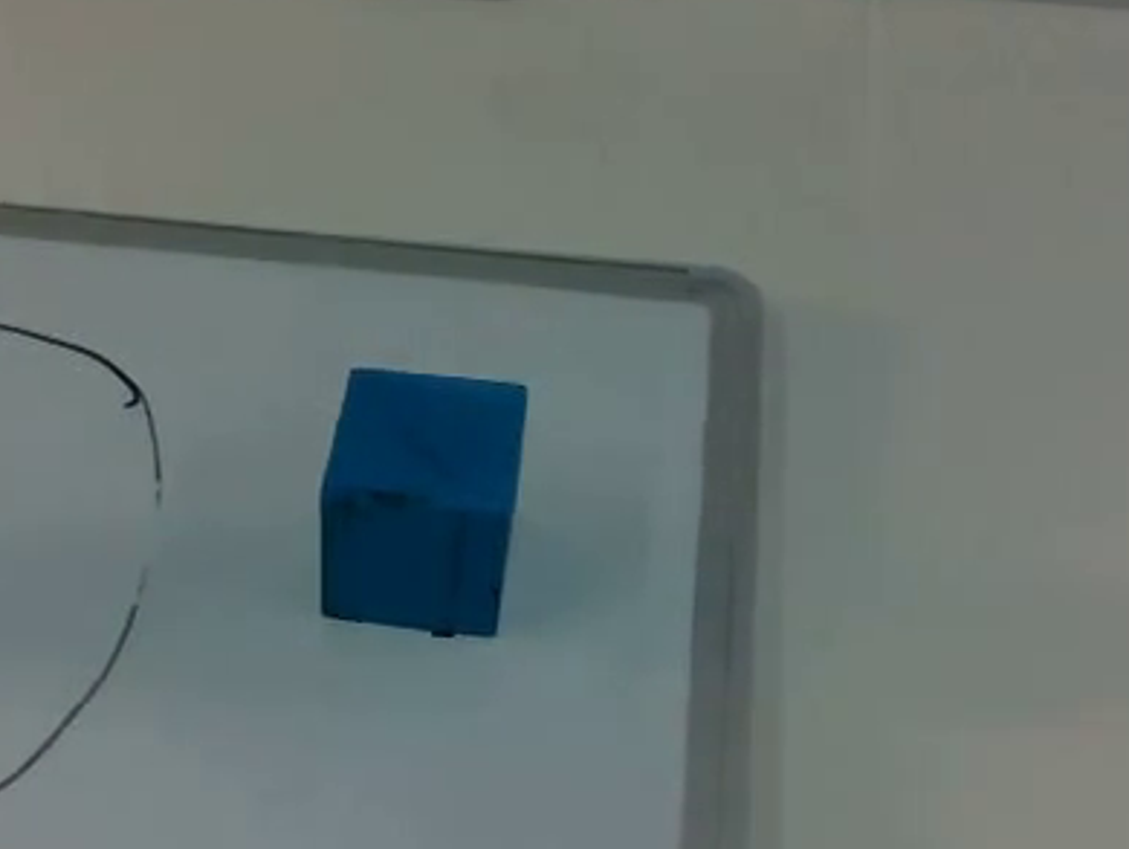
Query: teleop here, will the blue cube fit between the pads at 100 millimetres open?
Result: yes
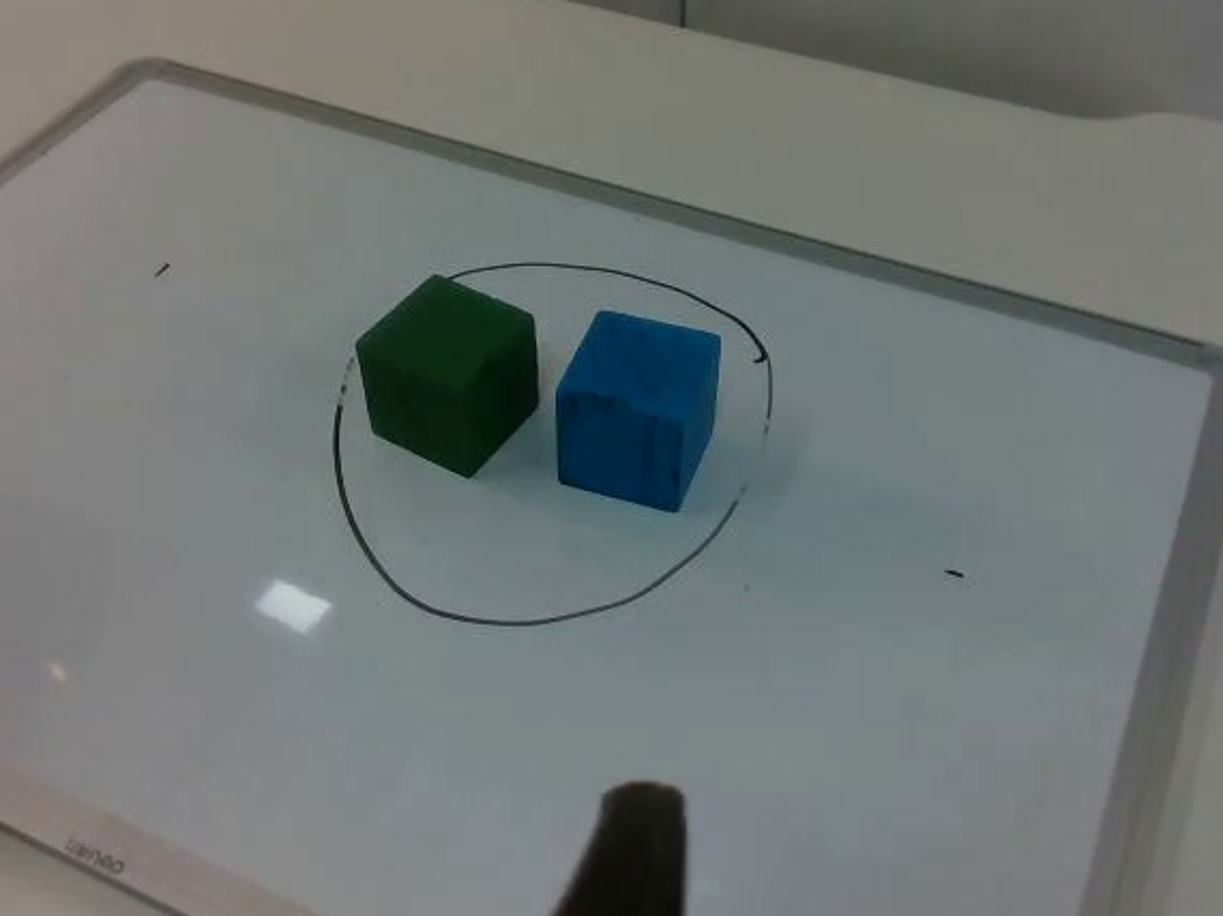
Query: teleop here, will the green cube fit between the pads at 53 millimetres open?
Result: no
